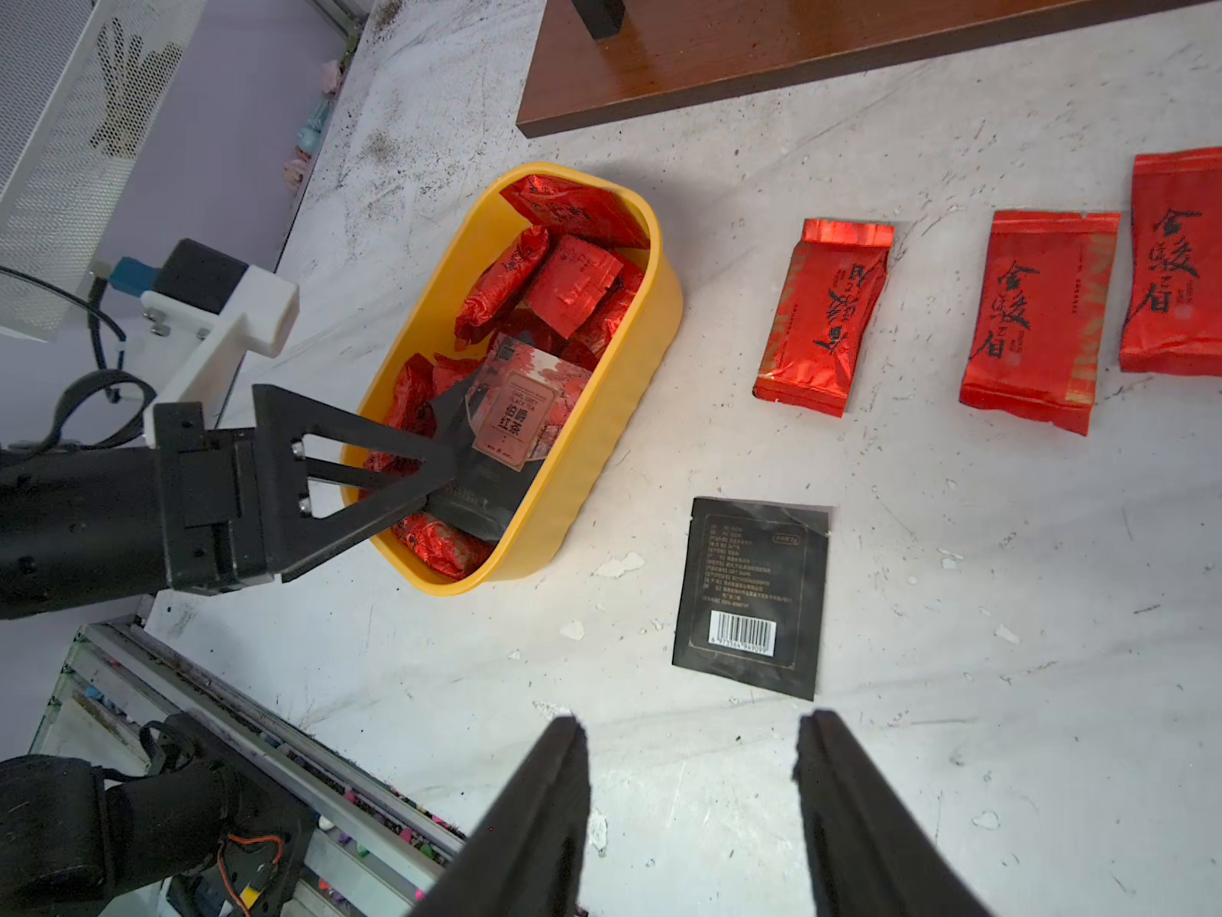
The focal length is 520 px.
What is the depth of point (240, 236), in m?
0.59
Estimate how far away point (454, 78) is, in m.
0.51
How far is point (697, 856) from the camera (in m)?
0.26
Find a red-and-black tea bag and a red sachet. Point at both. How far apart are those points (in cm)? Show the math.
Red-and-black tea bag: at (1051, 253), depth: about 25.3 cm
Red sachet: at (1209, 199), depth: about 23.3 cm
Difference in the image plane: about 6.0 cm
Depth difference = 25.3 - 23.3 = 2.0 cm
Distance = sqrt(difference in the image plane^2 + depth difference^2) = sqrt(6.0^2 + 2.0^2) = 6.3 cm
